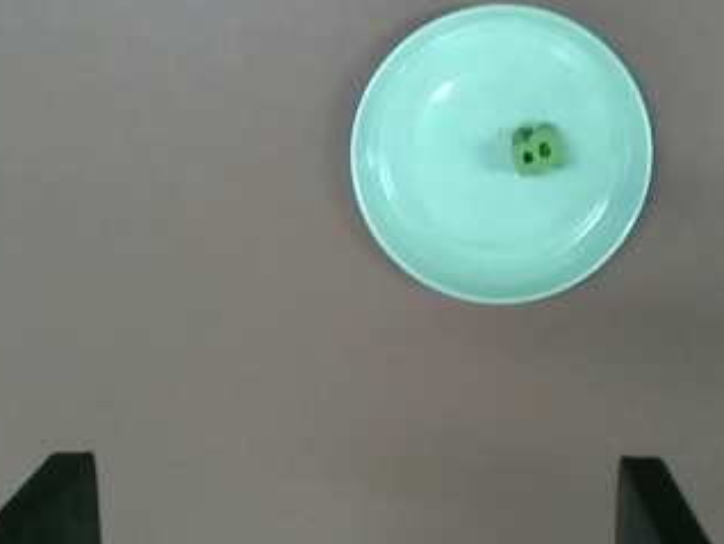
Question: How wide must the gripper open to fit around the pale-green plate?
Answer: ~7.9 in

Question: What's the depth of the pale-green plate in this frame?
Answer: ~24.3 in

